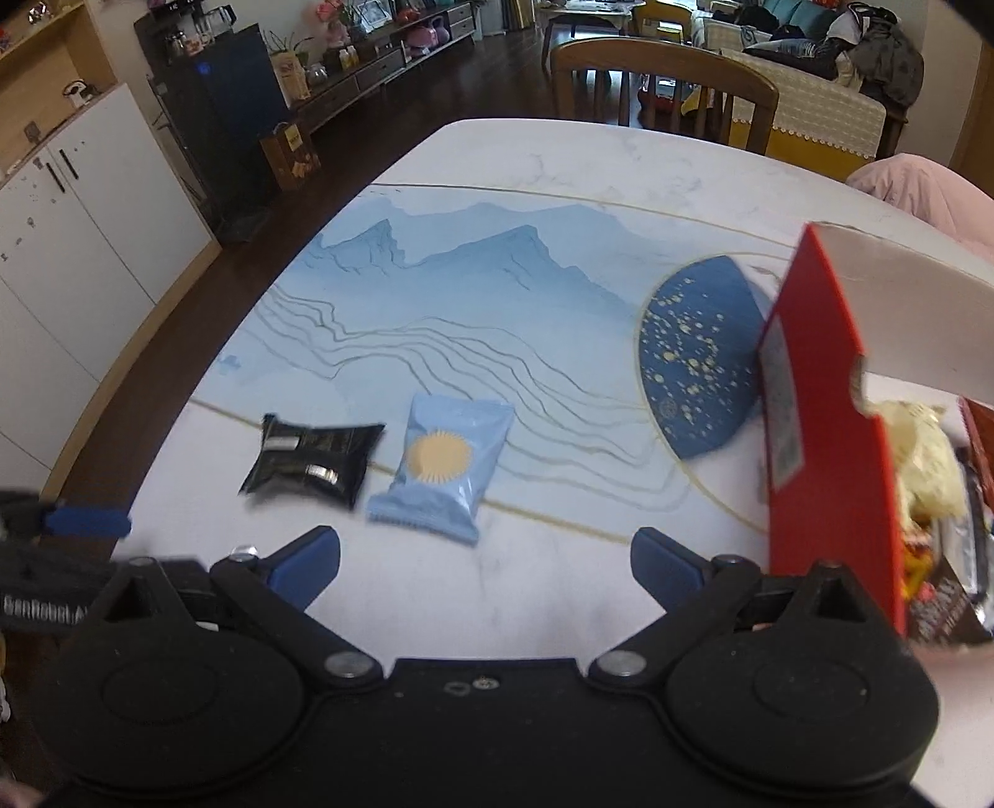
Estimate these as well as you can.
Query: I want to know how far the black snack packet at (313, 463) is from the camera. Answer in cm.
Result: 24.3 cm
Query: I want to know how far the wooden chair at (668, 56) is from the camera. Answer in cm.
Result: 62.6 cm
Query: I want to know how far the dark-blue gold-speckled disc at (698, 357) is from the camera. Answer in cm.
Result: 28.0 cm
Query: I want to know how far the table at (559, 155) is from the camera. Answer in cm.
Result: 43.0 cm
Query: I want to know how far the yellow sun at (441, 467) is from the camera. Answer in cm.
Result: 23.8 cm
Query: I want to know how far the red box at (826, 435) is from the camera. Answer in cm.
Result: 16.7 cm
